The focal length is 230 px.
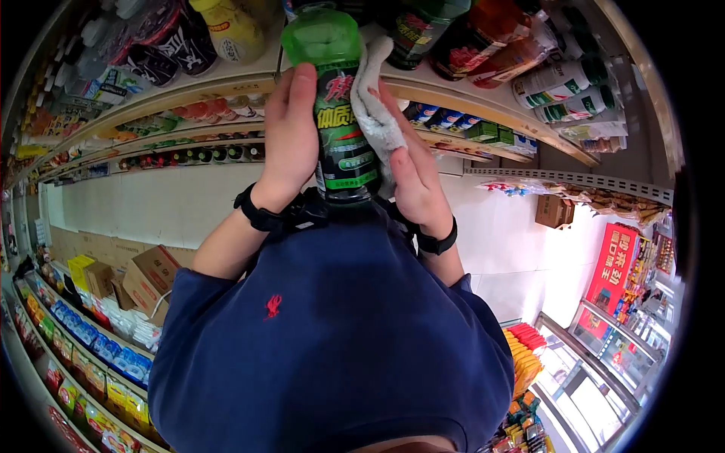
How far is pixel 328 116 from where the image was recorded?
18.7 cm

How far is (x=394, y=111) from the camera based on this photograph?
0.666 ft

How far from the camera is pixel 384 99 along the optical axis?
0.657 ft

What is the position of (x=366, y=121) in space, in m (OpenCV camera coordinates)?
(0.022, -0.077, 0.160)

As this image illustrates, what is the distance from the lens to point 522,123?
1.648ft

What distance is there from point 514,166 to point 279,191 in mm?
1145

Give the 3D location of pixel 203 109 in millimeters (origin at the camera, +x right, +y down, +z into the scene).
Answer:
(-363, -313, 496)

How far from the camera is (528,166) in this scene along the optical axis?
76.4 centimetres

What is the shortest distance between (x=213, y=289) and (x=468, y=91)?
0.489 m

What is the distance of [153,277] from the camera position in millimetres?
1119

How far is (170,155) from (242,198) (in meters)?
1.126

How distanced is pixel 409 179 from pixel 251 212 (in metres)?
0.171

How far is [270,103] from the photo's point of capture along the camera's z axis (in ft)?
0.637

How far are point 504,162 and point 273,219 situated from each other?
120.5cm

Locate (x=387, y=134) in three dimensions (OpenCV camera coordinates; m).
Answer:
(0.036, -0.065, 0.158)

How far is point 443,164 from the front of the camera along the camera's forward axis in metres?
1.161

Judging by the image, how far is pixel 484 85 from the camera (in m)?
0.275
